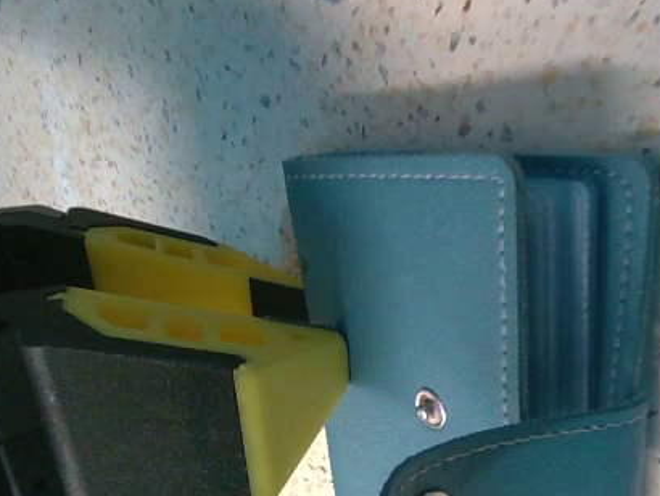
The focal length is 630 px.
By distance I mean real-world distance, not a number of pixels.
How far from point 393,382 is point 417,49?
0.07 meters

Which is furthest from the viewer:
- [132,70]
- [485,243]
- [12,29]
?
[12,29]

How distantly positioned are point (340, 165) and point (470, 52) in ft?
0.11

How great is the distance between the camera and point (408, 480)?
0.10m

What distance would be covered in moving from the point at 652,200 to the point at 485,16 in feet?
0.15

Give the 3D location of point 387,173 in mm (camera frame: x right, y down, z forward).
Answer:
(11, -14, 121)

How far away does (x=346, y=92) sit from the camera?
0.15m

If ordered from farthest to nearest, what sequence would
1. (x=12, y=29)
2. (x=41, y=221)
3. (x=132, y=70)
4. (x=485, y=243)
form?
(x=12, y=29), (x=132, y=70), (x=41, y=221), (x=485, y=243)

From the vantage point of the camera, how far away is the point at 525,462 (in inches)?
4.01

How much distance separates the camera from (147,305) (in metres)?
0.13

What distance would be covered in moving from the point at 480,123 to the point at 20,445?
105 millimetres

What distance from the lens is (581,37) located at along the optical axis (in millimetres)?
108

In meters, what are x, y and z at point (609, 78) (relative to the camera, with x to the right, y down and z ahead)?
(0.047, -0.029, 0.106)

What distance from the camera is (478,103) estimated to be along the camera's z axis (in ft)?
0.41

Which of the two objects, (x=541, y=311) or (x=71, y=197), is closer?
(x=541, y=311)

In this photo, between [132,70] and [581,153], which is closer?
[581,153]

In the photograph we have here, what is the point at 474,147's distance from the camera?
0.13m

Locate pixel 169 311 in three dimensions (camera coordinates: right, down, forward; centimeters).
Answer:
(-3.3, 1.3, 13.2)

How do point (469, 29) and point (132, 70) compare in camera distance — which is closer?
point (469, 29)

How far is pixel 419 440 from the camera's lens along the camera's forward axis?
0.441 feet

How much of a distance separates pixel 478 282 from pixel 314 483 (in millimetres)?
124

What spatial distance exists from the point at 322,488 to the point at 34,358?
12.3cm

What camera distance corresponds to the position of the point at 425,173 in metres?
0.11
